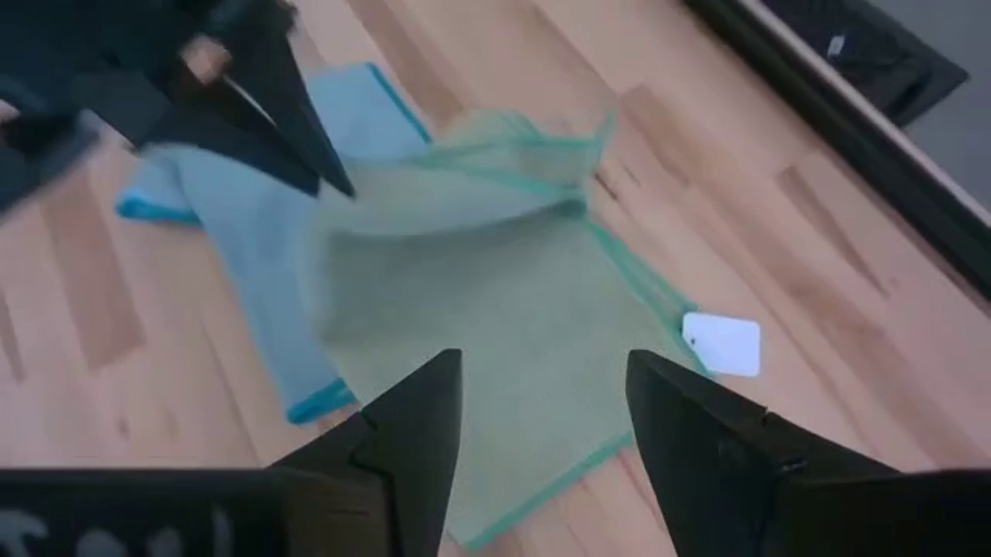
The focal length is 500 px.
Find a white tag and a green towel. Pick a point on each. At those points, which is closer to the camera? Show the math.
White tag: pixel (720, 338), depth ~ 31.9 cm
Green towel: pixel (466, 262), depth ~ 35.5 cm
Depths: 31.9 < 35.5
Closer: white tag
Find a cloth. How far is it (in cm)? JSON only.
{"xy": [194, 187], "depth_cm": 39.6}
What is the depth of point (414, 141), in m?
0.39
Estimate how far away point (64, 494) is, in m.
0.04
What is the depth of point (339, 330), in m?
0.35
